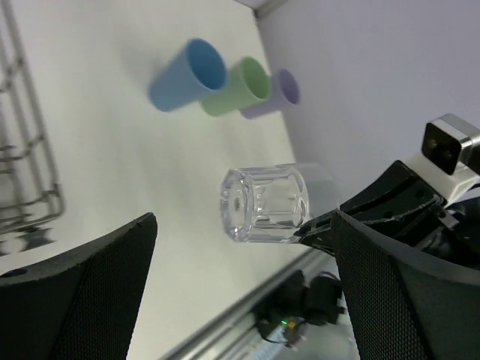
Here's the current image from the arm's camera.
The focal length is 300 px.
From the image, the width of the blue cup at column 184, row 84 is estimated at 7.3 cm.
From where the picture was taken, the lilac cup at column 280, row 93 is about 60.9 cm away.
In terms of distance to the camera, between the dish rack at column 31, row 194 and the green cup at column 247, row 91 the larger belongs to the green cup.
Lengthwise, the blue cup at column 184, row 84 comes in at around 13.7 cm.
